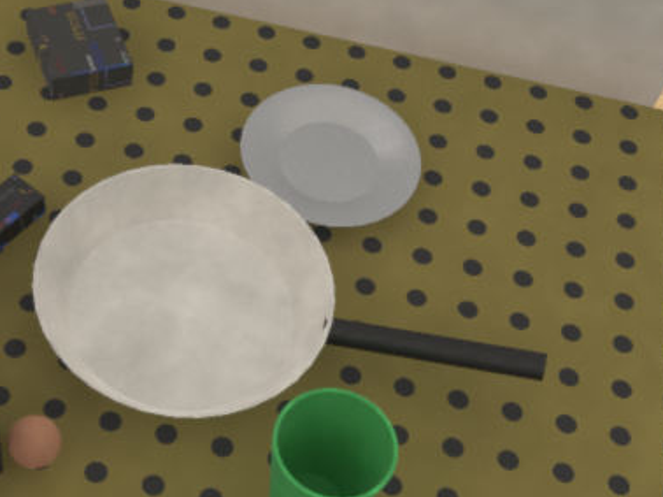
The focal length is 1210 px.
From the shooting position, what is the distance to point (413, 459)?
953 mm

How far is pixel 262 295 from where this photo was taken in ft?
3.32

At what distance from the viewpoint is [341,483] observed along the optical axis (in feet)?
3.00

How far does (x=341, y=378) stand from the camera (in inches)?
38.74

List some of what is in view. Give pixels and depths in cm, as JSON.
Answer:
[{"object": "plate", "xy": [332, 153], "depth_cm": 111.5}, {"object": "cup", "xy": [327, 462], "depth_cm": 91.1}]
